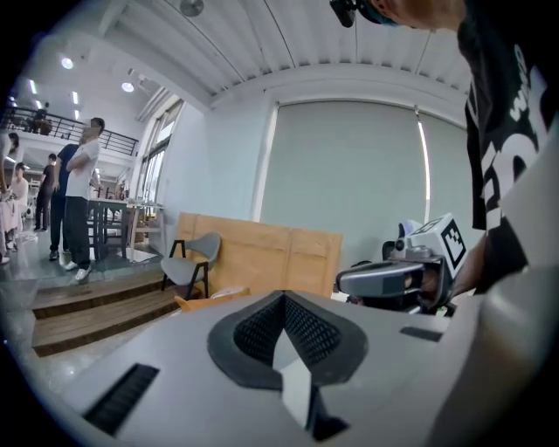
> Estimate the real-world distance between the spot at (220, 245) and the spot at (367, 167).
~5.4 ft
> Is it the case that the spot at (181, 182) is closer to the camera than the spot at (350, 251)?
No
> Distance of the spot at (220, 245) from camera < 10 ft?
Yes
> Ranking the spot at (394, 236) and the spot at (203, 257) by distance from the camera, which comes out farther?
The spot at (203, 257)
> Give me the depth of the spot at (265, 118).
~4.0 ft
> Report the point-to-point distance between the spot at (265, 118) and the spot at (203, 257).
~5.6 ft
